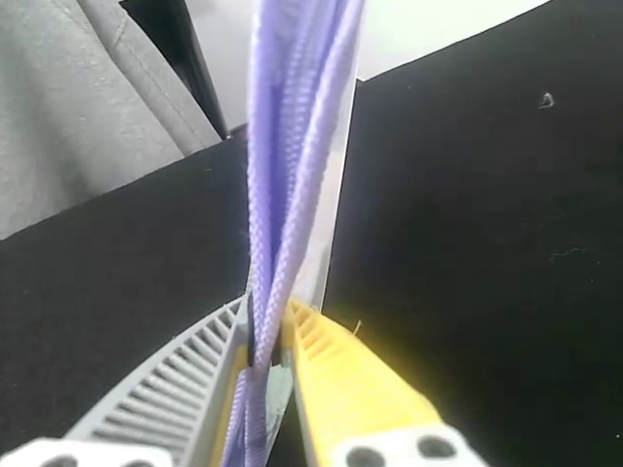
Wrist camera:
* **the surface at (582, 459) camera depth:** 0.211 meters.
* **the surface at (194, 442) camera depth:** 0.079 meters.
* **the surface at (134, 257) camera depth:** 0.370 meters.
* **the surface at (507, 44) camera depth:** 0.452 meters.
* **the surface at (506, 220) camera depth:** 0.325 meters.
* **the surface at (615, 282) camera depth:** 0.272 meters.
